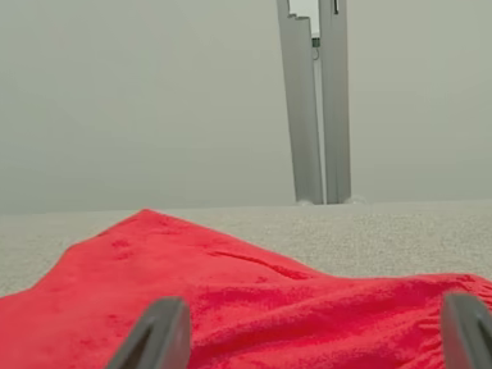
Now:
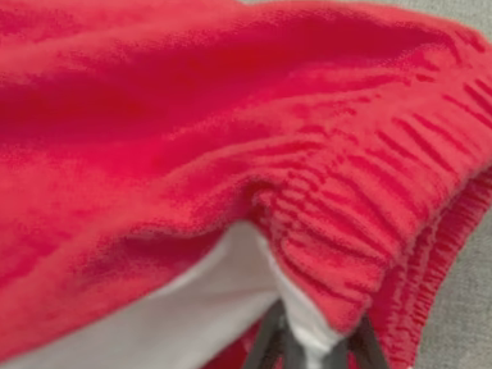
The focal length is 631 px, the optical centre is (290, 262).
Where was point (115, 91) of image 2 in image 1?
[319, 323]
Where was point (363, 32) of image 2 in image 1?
[423, 281]
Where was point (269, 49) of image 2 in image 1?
[384, 294]
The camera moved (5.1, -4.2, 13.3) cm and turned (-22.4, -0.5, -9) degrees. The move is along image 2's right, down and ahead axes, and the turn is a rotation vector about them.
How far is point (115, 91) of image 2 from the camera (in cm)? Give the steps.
Same point in image 1: (319, 323)
Lens distortion: small
Corrected for the turn = (319, 323) rotated by (22.4, 0.5, 9) degrees = (336, 76)
Parallax in x = 336 − 115 = 221 px
Pixels from centre = 336 − 290 = 46 px
Depth = (focal length × move right − pixels from centre × move ahead) ÷ parallax = (631 × 5.1 − 46 × 13.3) ÷ 221 = (3218.1 − 611.8) ÷ 221 = 2606.3 ÷ 221 = 11.8 cm
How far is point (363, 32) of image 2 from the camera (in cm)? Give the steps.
Same point in image 1: (423, 281)
Lens distortion: small
Corrected for the turn = (423, 281) rotated by (22.4, 0.5, 9) degrees = (453, 48)
Parallax in x = 453 − 363 = 90 px
Pixels from centre = 453 − 290 = 163 px
Depth = (focal length × move right − pixels from centre × move ahead) ÷ parallax = (631 × 5.1 − 163 × 13.3) ÷ 90 = (3218.1 − 2167.9) ÷ 90 = 1050.2 ÷ 90 = 11.7 cm
